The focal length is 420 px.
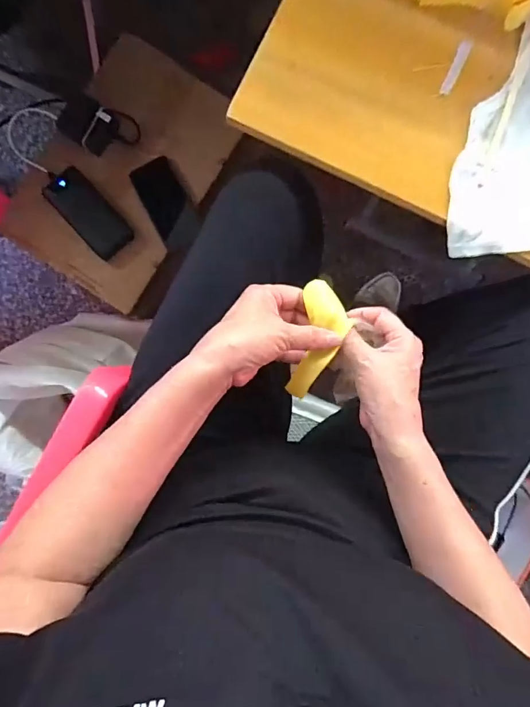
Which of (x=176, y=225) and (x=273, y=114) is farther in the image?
(x=176, y=225)

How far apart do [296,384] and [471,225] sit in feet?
0.74

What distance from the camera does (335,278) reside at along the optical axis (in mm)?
895

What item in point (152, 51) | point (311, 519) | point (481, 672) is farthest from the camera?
point (152, 51)

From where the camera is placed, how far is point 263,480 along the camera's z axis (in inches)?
14.92

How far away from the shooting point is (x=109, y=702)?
16.5cm

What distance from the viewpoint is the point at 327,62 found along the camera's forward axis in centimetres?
43.1

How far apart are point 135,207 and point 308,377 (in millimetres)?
524

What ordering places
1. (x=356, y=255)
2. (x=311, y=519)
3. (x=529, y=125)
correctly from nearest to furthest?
(x=311, y=519)
(x=529, y=125)
(x=356, y=255)

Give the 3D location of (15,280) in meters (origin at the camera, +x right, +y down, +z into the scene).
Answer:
(-0.541, -0.157, 0.916)

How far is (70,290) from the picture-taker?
912mm

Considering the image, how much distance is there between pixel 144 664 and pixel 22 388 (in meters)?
0.61

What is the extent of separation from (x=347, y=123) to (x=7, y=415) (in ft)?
2.12

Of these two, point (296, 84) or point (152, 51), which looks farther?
point (152, 51)

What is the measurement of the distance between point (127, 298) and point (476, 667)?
67.6 centimetres

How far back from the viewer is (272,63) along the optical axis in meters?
0.42

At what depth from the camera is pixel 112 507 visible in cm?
31.4

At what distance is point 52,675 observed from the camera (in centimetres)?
19.3

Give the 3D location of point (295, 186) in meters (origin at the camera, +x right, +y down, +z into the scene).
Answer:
(0.057, -0.316, 0.800)

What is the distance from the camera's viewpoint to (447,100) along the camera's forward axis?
415 mm

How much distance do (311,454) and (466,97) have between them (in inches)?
15.18

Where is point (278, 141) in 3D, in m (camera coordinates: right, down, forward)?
(0.013, -0.209, 0.415)

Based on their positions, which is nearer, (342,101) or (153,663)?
(153,663)
